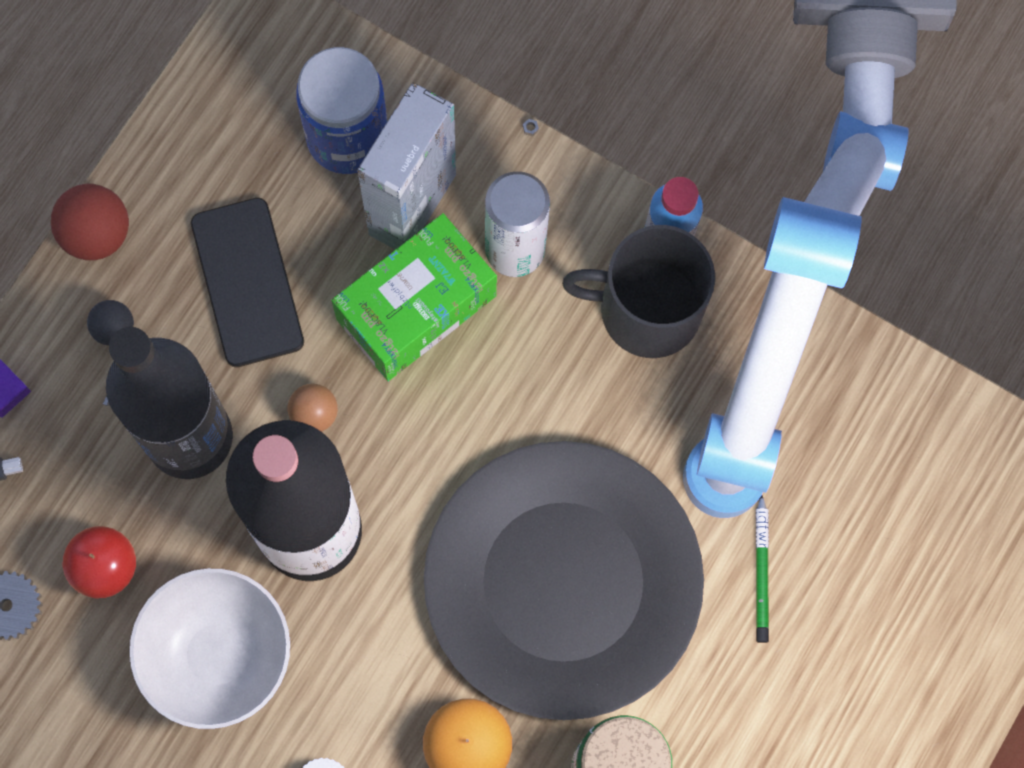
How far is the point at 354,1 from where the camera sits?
251.9 centimetres

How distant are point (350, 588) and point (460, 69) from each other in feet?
3.23

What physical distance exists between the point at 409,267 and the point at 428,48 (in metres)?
0.87

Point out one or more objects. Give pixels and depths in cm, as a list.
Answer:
- box (415, 297): 169.0 cm
- mug (651, 290): 175.9 cm

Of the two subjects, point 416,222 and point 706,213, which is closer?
point 416,222

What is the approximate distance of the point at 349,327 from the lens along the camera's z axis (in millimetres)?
1711

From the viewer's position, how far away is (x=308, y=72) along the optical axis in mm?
1674

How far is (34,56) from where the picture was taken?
8.185 feet

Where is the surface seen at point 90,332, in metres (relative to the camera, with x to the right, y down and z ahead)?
(-0.362, -0.044, 1.718)

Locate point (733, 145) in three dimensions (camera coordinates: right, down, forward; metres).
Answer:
(0.275, -0.296, 2.482)

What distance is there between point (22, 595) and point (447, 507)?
365mm

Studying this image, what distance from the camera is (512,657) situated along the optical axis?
66.03 inches

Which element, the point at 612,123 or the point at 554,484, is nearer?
the point at 554,484

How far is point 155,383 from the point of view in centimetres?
148.8

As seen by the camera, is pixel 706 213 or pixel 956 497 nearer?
pixel 956 497

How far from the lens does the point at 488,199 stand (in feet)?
5.39

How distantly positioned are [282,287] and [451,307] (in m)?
0.16

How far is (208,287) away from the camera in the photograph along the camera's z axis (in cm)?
174.9
